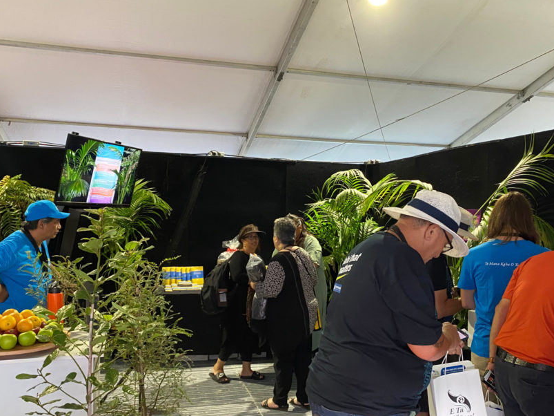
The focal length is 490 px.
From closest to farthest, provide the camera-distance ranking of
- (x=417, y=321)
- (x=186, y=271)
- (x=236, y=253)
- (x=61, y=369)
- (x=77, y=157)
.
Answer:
(x=417, y=321) < (x=61, y=369) < (x=77, y=157) < (x=236, y=253) < (x=186, y=271)

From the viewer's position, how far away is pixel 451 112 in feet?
24.2

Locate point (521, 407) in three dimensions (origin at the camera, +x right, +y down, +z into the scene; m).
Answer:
(1.08, 0.88, 2.09)

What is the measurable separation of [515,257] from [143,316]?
1.94 metres

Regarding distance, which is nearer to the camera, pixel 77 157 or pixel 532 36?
pixel 77 157

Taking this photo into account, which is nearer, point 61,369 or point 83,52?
point 61,369

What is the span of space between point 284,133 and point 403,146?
217 cm

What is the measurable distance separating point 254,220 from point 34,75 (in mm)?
3272

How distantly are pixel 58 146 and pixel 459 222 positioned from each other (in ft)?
17.0

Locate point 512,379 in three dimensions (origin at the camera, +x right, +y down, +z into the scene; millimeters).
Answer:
(1058, 765, 2131)

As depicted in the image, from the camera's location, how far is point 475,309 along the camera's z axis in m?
2.79

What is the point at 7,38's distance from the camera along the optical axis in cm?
561

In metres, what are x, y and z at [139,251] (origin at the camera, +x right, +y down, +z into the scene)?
(-0.66, 0.21, 2.38)

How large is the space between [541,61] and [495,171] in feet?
9.34

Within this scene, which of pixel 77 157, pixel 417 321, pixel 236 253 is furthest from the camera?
pixel 236 253

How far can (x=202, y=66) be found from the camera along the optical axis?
20.2ft

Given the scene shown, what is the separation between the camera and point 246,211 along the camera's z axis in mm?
6292

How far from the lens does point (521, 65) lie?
20.3 ft

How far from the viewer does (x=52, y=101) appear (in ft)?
22.4

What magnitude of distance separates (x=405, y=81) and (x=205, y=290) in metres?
3.86

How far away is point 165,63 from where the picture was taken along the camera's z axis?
6110 millimetres

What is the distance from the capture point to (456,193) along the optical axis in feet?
15.4

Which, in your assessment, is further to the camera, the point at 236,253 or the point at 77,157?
the point at 236,253
